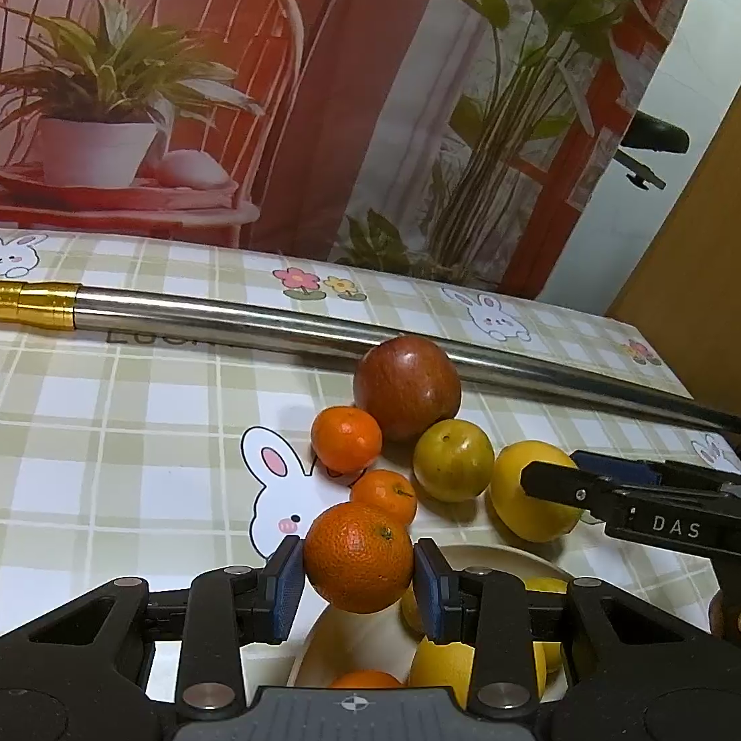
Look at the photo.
Suppose you stand behind the camera facing the same way. Which shoulder, left or right, is the yellow lemon at [533, 520] farther from?
a: right
b: left
b
Approaching the yellow lemon at [533, 520] to sweep it apart from the red apple at [407, 381]: come at it from the right or left, in camera terms?
a: left
b: right
a
If the items were listed from top to bottom as they appear in the image, would the red apple at [407, 381] come after the orange at [359, 553]?
a: yes
b: no
b
To focus on the orange at [359, 553] instead of the red apple at [407, 381], should a photographer set the lens nearer or farther?
a: nearer
b: farther
a
Towing the yellow lemon at [533, 520] and the orange at [359, 553] away from the lens together, is the orange at [359, 553] the trailing one?
a: no
b: yes
b
